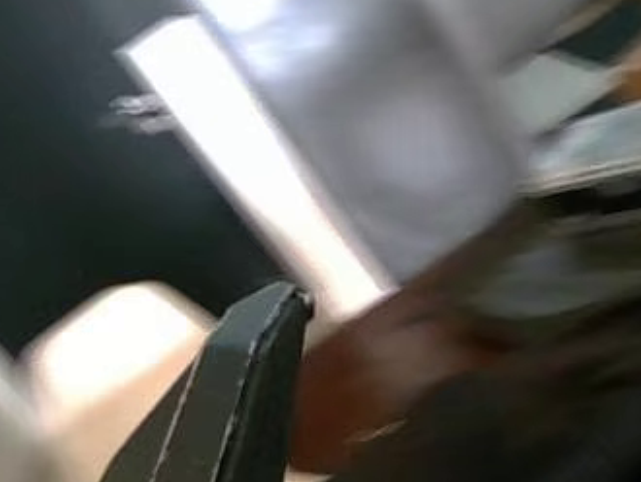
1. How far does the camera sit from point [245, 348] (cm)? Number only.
9.0
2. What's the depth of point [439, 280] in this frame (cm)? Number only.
64.5
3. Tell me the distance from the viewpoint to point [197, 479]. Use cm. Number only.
7.5
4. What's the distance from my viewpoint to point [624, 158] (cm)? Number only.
52.6
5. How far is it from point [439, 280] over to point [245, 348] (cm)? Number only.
56.6
